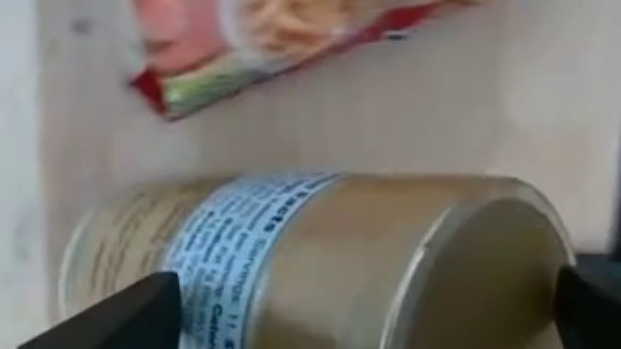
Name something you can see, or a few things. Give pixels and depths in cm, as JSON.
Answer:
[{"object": "jar", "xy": [340, 330], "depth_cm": 8.8}]

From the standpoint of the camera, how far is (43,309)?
0.632ft

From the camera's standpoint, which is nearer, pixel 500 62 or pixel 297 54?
pixel 297 54

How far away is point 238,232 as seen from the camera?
0.359 feet

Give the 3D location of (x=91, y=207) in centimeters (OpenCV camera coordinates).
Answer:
(-6.6, 1.0, 18.9)

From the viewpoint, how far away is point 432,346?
3.48 inches

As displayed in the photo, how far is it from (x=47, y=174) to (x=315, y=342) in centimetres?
12.7

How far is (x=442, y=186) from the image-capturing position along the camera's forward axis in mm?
99

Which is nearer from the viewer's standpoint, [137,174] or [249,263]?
[249,263]

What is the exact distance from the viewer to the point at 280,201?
0.111 meters

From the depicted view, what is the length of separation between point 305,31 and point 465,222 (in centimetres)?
8.3

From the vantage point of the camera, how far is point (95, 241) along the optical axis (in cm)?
16.5

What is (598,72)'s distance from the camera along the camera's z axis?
202 mm

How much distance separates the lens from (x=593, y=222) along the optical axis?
0.211 m

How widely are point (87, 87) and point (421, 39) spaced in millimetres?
101

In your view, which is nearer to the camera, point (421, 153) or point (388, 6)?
point (388, 6)

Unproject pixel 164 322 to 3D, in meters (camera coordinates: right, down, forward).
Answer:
(-0.023, 0.023, 0.097)

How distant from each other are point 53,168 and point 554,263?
0.143 metres
